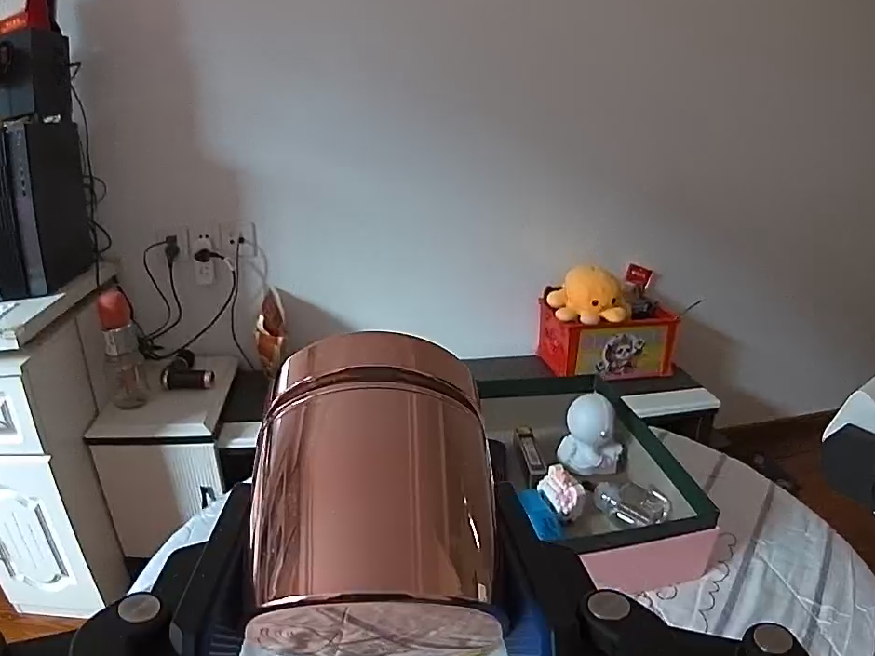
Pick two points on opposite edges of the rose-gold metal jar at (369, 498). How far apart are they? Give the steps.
Actual size ~ 4.1 cm
Endpoints: (253, 498), (491, 498)
Size in the image = 491 - 253 = 238 px
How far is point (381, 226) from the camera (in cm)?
140.6
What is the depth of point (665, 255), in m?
1.471
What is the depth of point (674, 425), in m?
1.279
